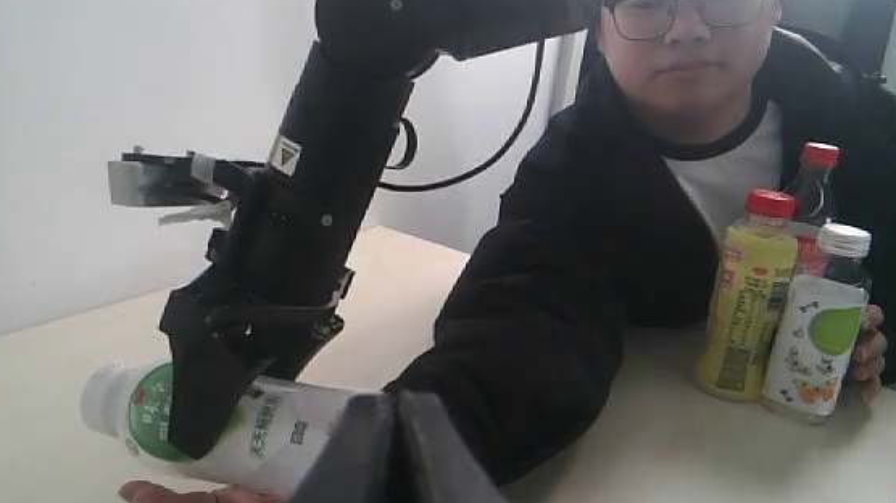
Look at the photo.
sensor-to-bottle at (759,249) distance:
698 mm
camera-to-sleeve at (522,361) distance:
565 mm
approx. length of the bottle at (759,249):
196 mm
